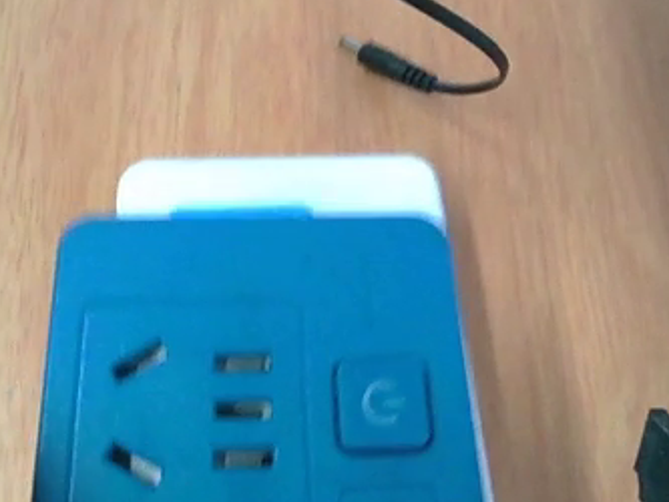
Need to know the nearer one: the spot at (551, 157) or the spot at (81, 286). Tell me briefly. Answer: The spot at (81, 286) is closer.
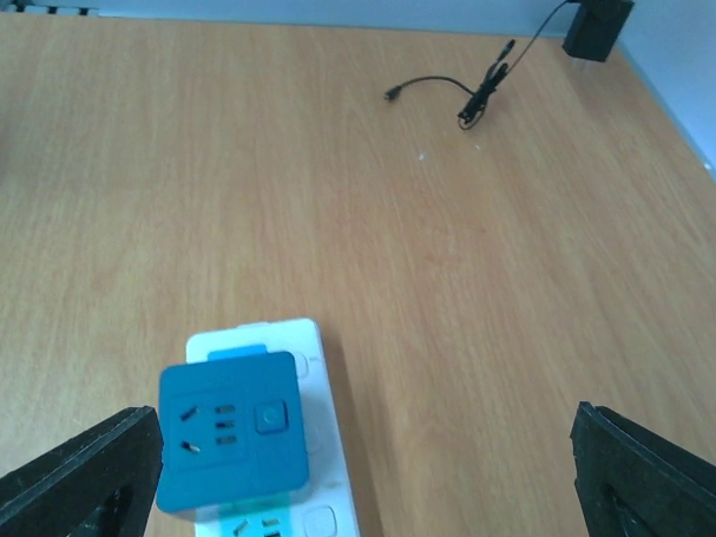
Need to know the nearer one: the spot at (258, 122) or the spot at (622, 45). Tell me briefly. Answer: The spot at (258, 122) is closer.
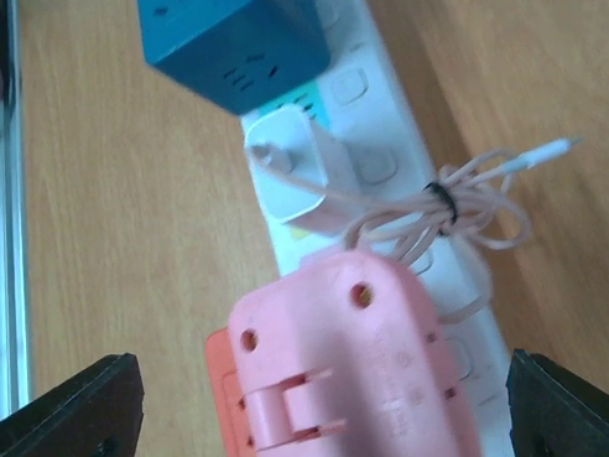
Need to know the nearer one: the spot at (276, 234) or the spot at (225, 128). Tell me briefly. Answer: The spot at (276, 234) is closer.
